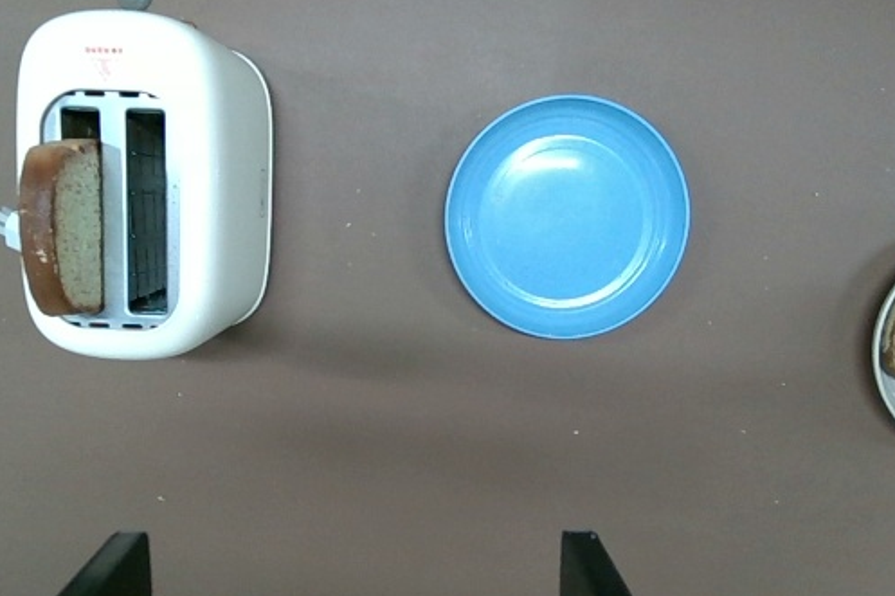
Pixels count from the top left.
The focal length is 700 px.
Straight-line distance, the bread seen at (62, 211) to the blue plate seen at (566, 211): 378 mm.
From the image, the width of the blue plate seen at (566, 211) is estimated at 197 mm.
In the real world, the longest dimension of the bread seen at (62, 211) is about 99 mm.
